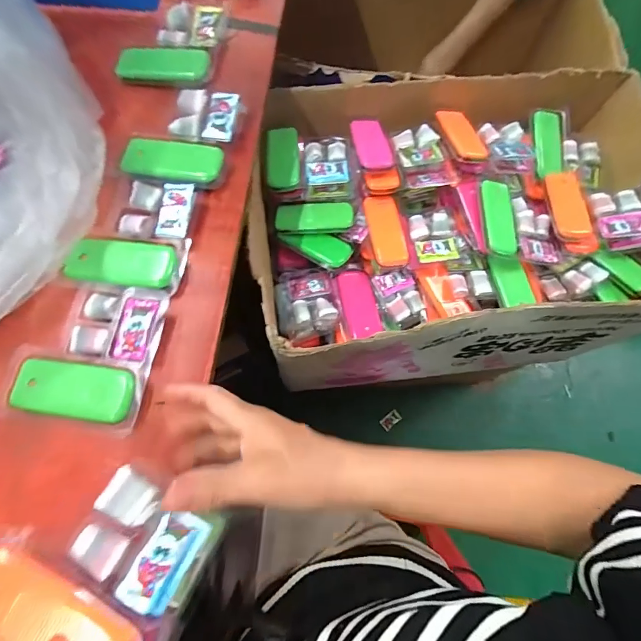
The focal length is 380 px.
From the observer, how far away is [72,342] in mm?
328

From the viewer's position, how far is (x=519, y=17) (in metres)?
0.722

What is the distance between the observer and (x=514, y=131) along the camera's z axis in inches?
20.27

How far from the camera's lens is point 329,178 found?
49.3cm

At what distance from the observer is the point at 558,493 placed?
0.266 m

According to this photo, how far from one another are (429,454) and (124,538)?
0.204 metres

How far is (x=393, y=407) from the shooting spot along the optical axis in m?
0.970

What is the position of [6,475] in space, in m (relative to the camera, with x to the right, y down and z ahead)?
(-0.260, 0.128, 0.315)

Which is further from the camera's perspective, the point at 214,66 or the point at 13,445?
the point at 214,66

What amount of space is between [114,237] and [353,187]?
0.309m

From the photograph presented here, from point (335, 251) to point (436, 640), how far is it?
41.3 cm

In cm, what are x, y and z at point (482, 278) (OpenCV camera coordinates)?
(21.5, -5.7, 50.8)

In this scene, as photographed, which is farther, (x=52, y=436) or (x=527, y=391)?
(x=527, y=391)

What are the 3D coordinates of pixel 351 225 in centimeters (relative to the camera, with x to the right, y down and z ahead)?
(4.2, -12.7, 50.7)

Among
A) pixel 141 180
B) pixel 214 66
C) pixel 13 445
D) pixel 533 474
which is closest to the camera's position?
pixel 533 474

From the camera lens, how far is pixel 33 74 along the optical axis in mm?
300

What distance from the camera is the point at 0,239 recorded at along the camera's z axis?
1.046ft

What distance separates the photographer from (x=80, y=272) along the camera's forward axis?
36.2cm

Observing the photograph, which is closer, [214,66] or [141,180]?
[141,180]

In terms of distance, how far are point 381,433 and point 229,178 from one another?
2.445ft

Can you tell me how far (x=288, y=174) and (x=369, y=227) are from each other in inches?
5.00

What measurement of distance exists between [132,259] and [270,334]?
15.0cm

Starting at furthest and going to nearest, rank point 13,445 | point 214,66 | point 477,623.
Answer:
point 214,66
point 13,445
point 477,623
